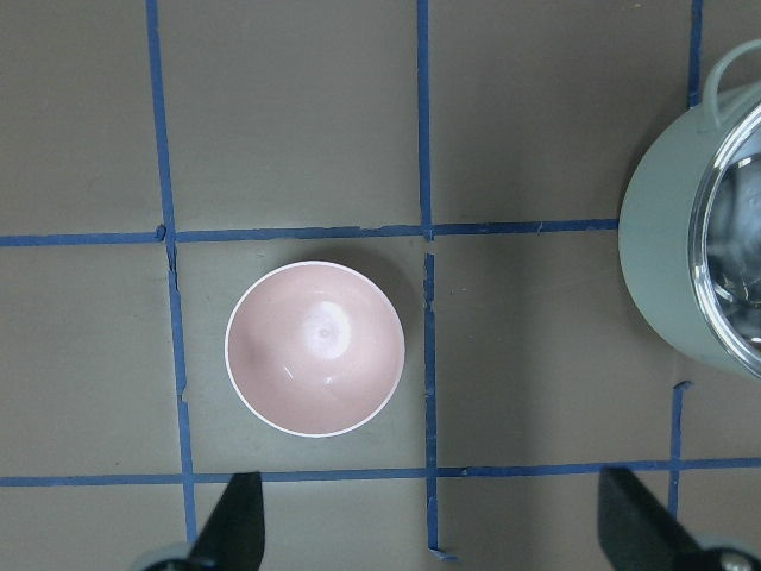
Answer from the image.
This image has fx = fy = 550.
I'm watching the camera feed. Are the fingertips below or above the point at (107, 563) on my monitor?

In the photo, the fingertips are above the point at (107, 563).

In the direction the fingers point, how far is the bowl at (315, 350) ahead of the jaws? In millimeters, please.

That'd be 358 millimeters.

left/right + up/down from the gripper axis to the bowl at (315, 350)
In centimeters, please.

Shift 7.9 centimeters left and 4.2 centimeters down.

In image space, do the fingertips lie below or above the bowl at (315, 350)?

In the frame, the fingertips are below the bowl at (315, 350).

